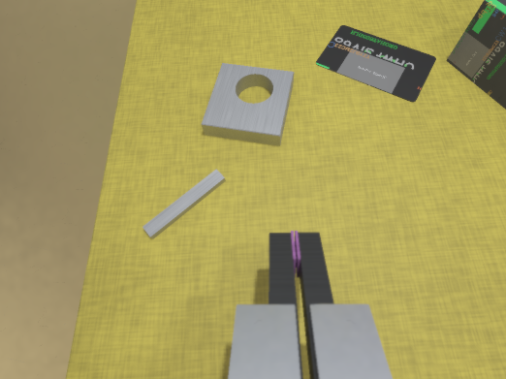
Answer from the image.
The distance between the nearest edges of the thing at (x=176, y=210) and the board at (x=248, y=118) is 2.9 cm.
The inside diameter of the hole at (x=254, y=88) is 2.9 cm.
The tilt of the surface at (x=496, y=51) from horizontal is 90 degrees.
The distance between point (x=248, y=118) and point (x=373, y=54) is 12.6 cm.
